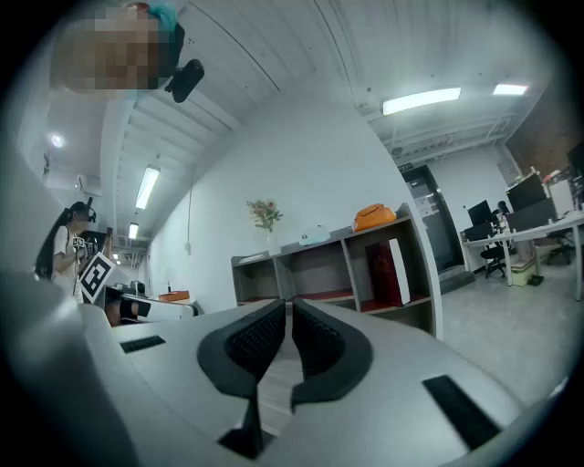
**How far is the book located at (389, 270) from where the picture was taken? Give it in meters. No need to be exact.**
The book located at (389, 270) is at a depth of 0.39 m.

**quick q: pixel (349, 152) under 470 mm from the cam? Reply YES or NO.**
NO

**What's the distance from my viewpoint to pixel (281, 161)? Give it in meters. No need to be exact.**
Seen from the camera, pixel (281, 161) lies at a depth of 0.87 m.

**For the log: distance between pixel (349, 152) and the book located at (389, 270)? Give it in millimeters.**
Pixel (349, 152) and the book located at (389, 270) are 609 mm apart.

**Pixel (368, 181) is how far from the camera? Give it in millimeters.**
The estimated depth of pixel (368, 181) from the camera is 587 mm.

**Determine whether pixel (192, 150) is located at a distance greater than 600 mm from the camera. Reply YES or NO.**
YES

